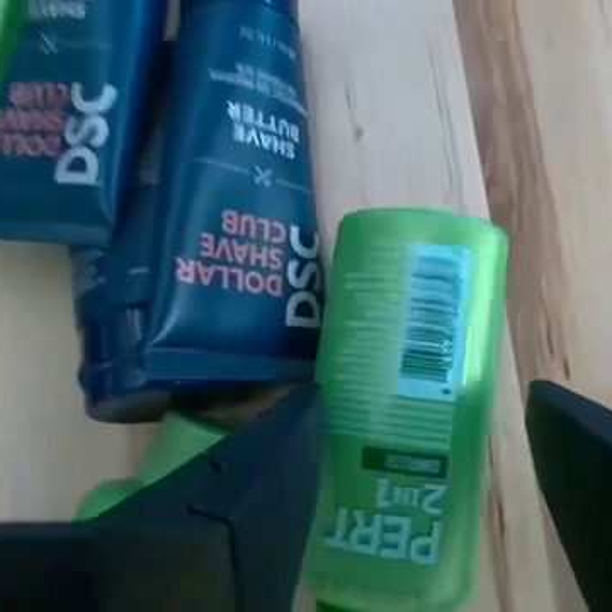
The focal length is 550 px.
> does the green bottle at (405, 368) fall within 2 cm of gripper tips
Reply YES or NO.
YES
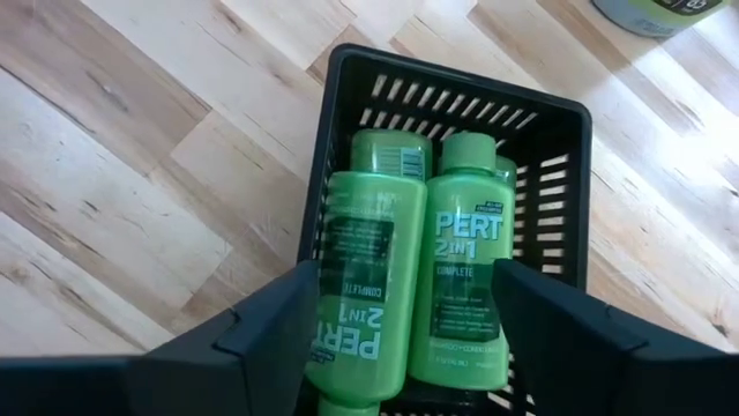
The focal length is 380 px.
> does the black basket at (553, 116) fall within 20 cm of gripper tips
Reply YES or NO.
YES
